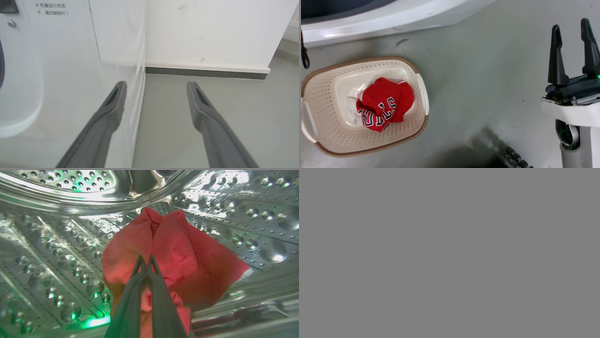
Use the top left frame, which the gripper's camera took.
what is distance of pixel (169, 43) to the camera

31.1 inches

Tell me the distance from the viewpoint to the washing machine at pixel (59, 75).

7.3 inches

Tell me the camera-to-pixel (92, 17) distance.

5.6 inches

